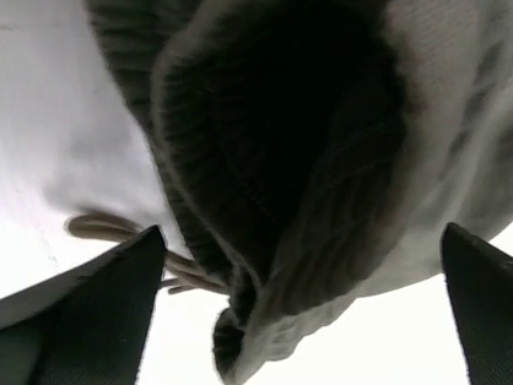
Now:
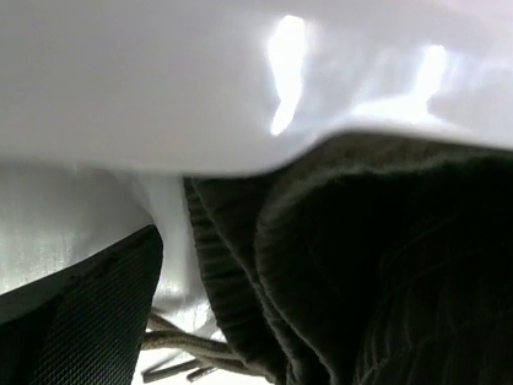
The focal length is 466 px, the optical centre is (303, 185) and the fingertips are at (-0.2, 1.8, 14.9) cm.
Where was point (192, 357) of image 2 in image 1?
[171, 274]
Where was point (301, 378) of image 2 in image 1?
[242, 281]
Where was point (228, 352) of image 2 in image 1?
[194, 267]
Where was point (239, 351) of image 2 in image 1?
[202, 265]
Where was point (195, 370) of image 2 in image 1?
[175, 287]
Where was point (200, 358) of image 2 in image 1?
[176, 274]
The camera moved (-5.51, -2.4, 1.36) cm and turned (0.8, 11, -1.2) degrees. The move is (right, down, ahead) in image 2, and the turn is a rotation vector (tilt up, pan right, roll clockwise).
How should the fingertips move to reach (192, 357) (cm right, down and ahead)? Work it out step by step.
Same point in image 1: (171, 274)
Lens distortion: small
With the camera's turn undone = (171, 274) rotated by (-0.8, -11, 1.2) degrees = (65, 284)
Disparity in x = 65 − 192 = -127 px
Pixels from centre = 65 − 303 = -238 px
Depth = (focal length × move right − pixels from centre × move ahead) / disparity = (466 × (-5.51) − (-238) × 1.36) / (-127) = (-2567.66 − (-323.68)) / (-127) = -2243.98 / (-127) = 17.7 cm
Right of the camera = (x − centre x) × depth / focal length = (192 − 303) × 17.7 / 466 = -4.2 cm
Down from the camera = (y − centre y) × depth / focal length = (357 − 185) × 17.7 / 466 = 6.5 cm
From the fingertips = (right, down, depth) − fingertips = (-4.2, 6.5, 17.7) − (-0.2, 1.8, 14.9) = (-4.0, 4.7, 2.8) cm
Between the fingers? no
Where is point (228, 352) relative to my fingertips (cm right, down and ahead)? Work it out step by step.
Same point in image 1: (194, 267)
Lens distortion: small
With the camera's turn undone = (194, 267) rotated by (-0.8, -11, 1.2) degrees = (92, 276)
Disparity in x = 92 − 228 = -136 px
Pixels from centre = 92 − 303 = -211 px
Depth = (focal length × move right − pixels from centre × move ahead) / disparity = (466 × (-5.51) − (-211) × 1.36) / (-136) = (-2567.66 − (-286.96)) / (-136) = -2280.7 / (-136) = 16.8 cm
Right of the camera = (x − centre x) × depth / focal length = (228 − 303) × 16.8 / 466 = -2.7 cm
Down from the camera = (y − centre y) × depth / focal length = (352 − 185) × 16.8 / 466 = 6.0 cm
From the fingertips = (right, down, depth) − fingertips = (-2.7, 6.0, 16.8) − (-0.2, 1.8, 14.9) = (-2.5, 4.2, 1.9) cm
Between the fingers? no
